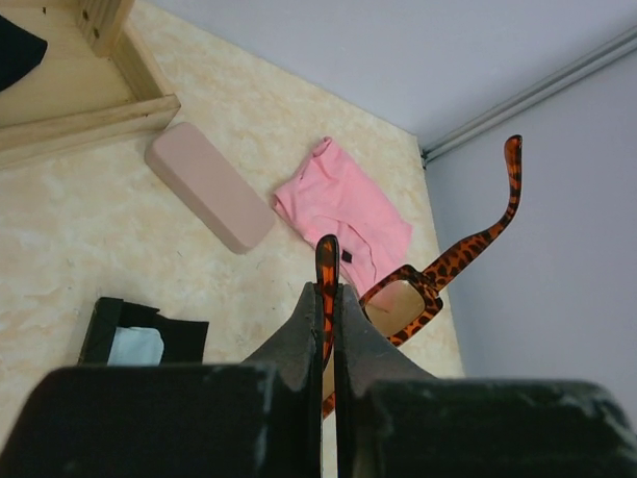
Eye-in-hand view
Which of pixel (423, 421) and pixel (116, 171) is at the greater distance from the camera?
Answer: Pixel (116, 171)
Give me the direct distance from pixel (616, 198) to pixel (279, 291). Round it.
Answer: 56 cm
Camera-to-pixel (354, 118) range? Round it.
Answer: 76 cm
